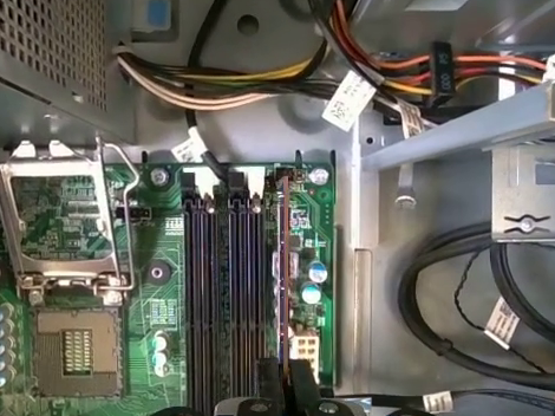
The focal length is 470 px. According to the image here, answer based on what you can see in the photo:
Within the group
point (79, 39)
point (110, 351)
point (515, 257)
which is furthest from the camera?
point (515, 257)

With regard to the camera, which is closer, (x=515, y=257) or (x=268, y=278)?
(x=268, y=278)

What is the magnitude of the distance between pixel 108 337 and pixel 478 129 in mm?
176

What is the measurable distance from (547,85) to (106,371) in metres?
0.20

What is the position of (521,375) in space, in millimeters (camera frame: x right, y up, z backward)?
(108, -74, -208)

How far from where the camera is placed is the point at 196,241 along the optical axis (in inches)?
8.11

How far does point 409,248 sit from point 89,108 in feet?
0.52

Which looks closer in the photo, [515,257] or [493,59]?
[493,59]

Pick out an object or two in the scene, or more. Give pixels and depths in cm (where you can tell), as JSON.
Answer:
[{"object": "black cables", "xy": [410, 297]}, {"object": "processor socket", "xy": [77, 353], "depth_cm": 20.7}, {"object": "ram", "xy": [282, 272]}]

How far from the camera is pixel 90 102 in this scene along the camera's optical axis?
0.520 ft

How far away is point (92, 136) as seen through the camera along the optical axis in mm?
176

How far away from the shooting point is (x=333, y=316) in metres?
0.21

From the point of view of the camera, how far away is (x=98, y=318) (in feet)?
0.68

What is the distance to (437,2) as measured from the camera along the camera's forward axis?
15.6 centimetres

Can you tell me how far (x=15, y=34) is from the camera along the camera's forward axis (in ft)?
0.35

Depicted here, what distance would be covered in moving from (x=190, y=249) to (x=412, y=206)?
0.11 metres

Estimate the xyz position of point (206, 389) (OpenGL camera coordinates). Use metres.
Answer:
(-0.032, -0.082, -0.206)

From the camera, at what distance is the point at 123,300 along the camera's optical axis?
8.19 inches
